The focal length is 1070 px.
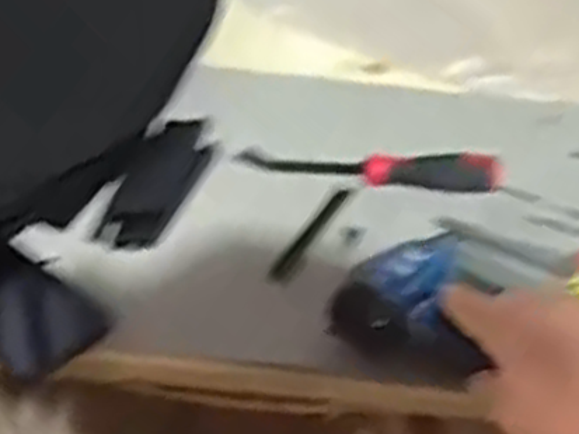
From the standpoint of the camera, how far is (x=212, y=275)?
732 mm

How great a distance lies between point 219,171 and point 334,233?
10.2 centimetres

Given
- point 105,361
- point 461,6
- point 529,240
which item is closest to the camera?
point 105,361

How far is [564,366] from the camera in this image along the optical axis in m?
0.573

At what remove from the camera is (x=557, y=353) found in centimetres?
57.7

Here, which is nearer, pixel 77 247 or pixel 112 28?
pixel 77 247

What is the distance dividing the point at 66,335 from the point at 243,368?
0.412ft

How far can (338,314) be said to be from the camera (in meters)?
0.686

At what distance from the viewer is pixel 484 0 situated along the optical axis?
3.172ft

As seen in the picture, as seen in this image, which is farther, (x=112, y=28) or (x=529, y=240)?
(x=112, y=28)

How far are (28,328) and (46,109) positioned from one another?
0.363 m

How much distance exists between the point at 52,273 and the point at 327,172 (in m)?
0.224

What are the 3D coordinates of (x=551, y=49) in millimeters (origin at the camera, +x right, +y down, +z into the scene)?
(227, -144, 931)

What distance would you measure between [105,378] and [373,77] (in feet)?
1.222

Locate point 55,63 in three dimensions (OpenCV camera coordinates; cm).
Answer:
(-22.8, -14.8, 106.0)

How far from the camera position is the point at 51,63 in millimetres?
1060

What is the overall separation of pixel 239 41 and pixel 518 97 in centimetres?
24.9

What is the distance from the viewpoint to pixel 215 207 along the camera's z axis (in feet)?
2.695

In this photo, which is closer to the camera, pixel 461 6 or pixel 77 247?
pixel 77 247

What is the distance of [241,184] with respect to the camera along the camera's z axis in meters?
0.827

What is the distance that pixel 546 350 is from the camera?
0.579 meters

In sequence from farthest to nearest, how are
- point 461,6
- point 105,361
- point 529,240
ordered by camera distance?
point 461,6 → point 529,240 → point 105,361

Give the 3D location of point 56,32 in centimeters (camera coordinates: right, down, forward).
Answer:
(-22.8, -18.0, 106.9)
